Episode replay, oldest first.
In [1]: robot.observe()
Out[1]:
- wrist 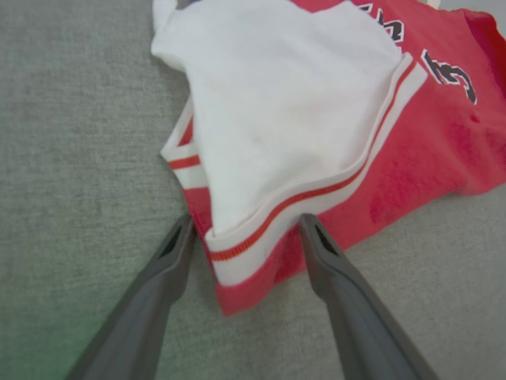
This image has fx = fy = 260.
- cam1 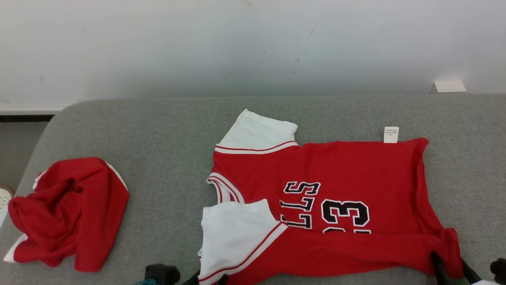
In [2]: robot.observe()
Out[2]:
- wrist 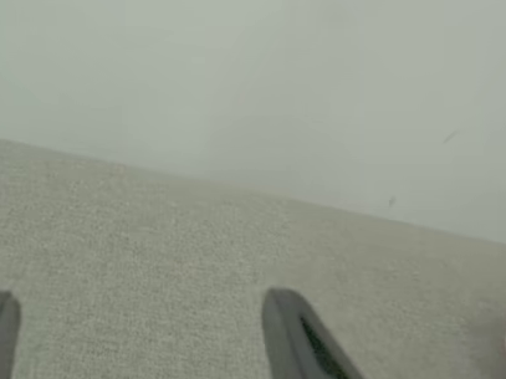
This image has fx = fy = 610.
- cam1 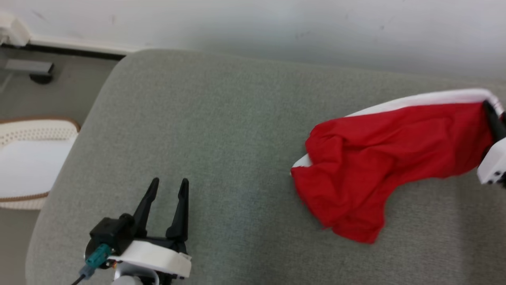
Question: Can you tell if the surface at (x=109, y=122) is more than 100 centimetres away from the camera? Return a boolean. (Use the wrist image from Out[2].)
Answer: False

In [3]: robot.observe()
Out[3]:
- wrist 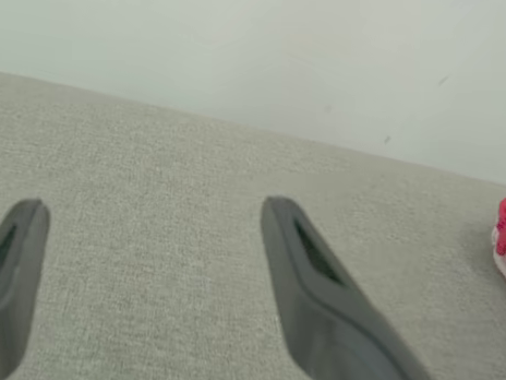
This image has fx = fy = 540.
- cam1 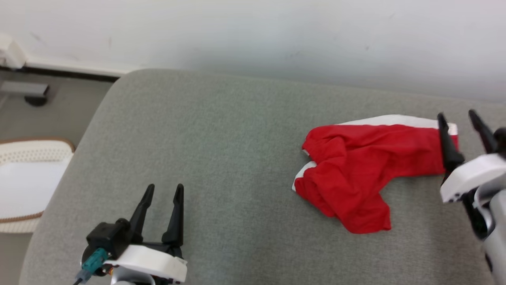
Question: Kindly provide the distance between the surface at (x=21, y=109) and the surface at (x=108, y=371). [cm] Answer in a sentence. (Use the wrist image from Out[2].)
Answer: Taking depth into account, the surface at (x=21, y=109) and the surface at (x=108, y=371) are 47.0 centimetres apart.

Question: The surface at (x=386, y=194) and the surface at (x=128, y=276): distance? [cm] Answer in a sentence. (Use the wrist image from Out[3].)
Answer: The Euclidean distance from the surface at (x=386, y=194) to the surface at (x=128, y=276) measures 19.4 centimetres.

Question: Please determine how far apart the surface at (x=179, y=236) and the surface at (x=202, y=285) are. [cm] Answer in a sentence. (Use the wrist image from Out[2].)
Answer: Between the surface at (x=179, y=236) and the surface at (x=202, y=285), the distance is 4.3 centimetres.

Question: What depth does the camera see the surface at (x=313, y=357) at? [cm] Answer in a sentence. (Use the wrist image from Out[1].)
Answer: Seen from the camera, the surface at (x=313, y=357) lies at a depth of 11.4 centimetres.

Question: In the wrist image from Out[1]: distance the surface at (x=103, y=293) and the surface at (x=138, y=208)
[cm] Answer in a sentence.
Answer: Between the surface at (x=103, y=293) and the surface at (x=138, y=208), the distance is 2.8 centimetres.

